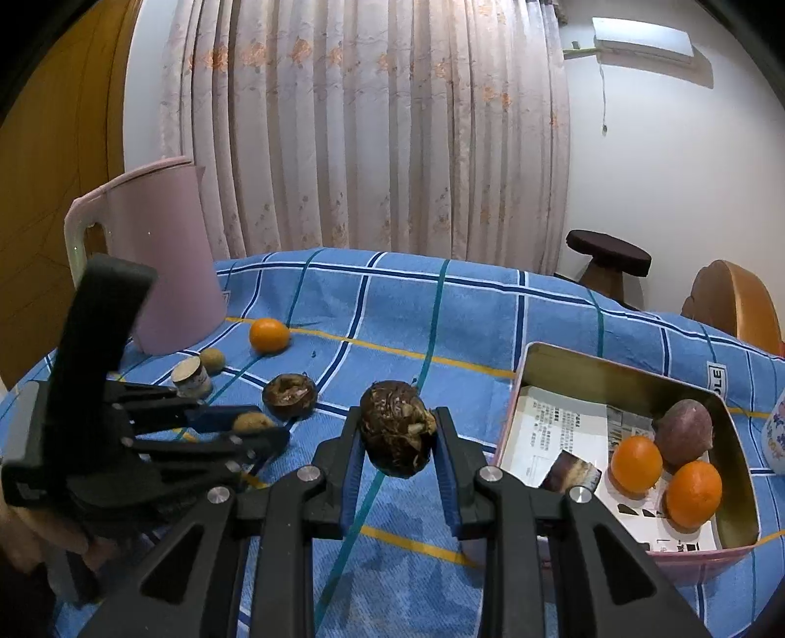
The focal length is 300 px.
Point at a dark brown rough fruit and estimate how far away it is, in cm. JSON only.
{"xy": [398, 435], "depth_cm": 10.0}
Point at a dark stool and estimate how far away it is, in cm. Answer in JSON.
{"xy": [609, 251], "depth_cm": 138.3}
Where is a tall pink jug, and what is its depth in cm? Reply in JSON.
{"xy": [162, 265], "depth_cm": 24.1}
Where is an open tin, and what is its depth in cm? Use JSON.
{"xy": [540, 354], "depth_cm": 20.7}
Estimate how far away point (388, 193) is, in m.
1.067
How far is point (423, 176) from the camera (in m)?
1.146
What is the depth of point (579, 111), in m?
1.474
